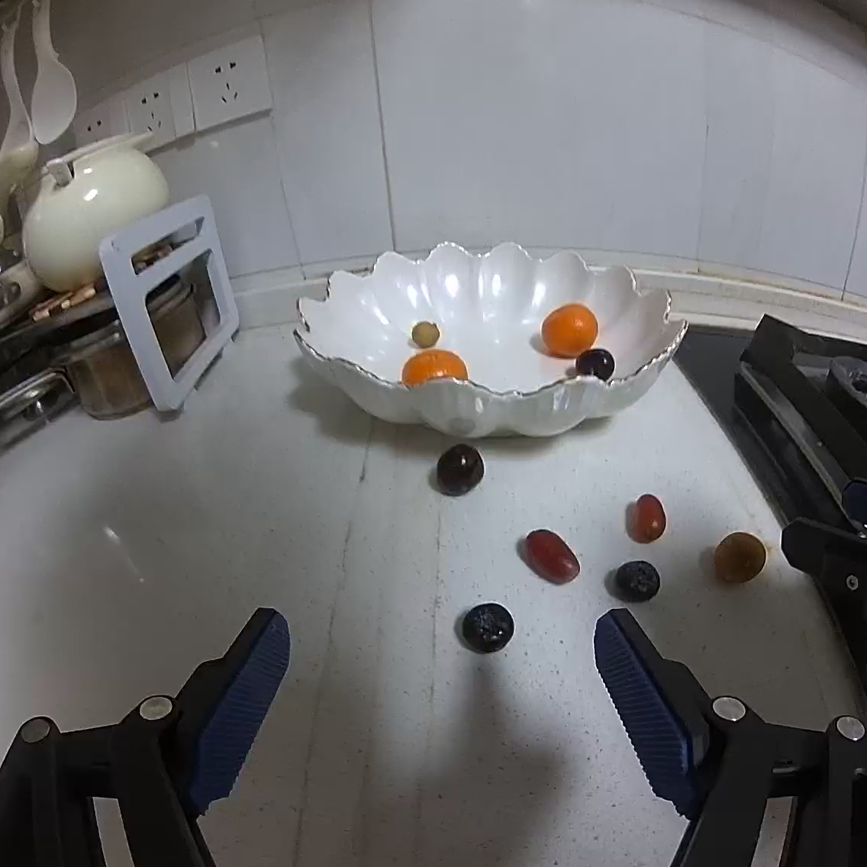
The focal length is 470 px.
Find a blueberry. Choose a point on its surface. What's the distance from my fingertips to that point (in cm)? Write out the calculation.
Where the fingertips would meet: at (440, 611), depth ≈ 13.1 cm
Blueberry: at (486, 626), depth ≈ 19.3 cm
Ahead = object depth - fingertip depth = 19.3 - 13.1 = 6.2 cm
Right of the fingertips ≈ 1.9 cm
Down from the fingertips ≈ 2.3 cm
Total distance = sqrt(ahead^2 + right^2 + down^2) = sqrt(6.2^2 + 1.9^2 + 2.3^2) = 6.9 cm
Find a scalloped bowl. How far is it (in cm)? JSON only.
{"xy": [491, 302], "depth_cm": 42.3}
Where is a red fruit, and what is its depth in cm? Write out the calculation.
Location: (550, 557)
Edges: (530, 532), (568, 581)
Apparent size = sqrt((568 - 530)^2 + (581 - 532)^2) = 62 px
Actual size ≈ 3.0 cm
Distance = focal length * actual size / apparent size = 470 * 3.0 / 62 = 22.7 cm
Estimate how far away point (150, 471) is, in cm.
31.1
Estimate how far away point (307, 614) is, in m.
0.216
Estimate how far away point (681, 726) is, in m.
0.068
